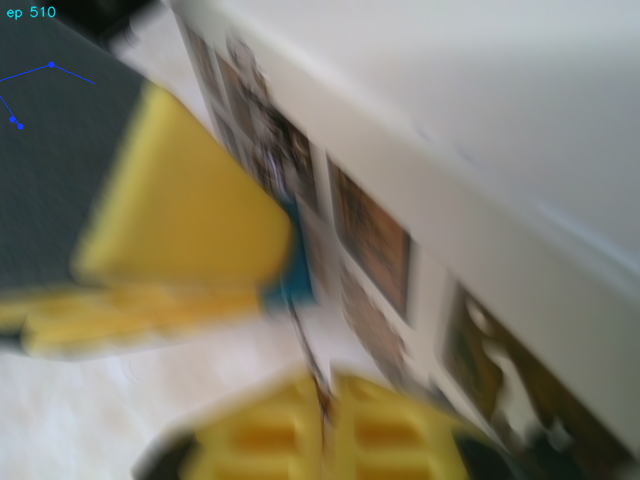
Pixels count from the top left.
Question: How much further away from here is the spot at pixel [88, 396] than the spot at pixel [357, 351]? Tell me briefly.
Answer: I'd say 4.2 cm.

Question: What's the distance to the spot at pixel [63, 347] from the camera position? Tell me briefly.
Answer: It's about 10.2 cm away.

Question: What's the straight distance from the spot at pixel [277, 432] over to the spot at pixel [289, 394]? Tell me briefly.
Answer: Around 0.9 cm, point to point.

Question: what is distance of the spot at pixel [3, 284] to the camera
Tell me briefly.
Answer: Depth: 5.1 cm.

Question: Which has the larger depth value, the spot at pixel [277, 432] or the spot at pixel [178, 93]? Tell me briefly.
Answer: The spot at pixel [178, 93] is further.

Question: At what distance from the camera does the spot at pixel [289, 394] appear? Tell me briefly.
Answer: Approximately 8.0 cm.

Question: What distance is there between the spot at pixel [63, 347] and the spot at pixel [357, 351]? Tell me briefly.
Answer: roughly 10.7 cm

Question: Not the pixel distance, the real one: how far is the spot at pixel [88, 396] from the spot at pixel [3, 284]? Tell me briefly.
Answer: My estimate is 19.5 cm.

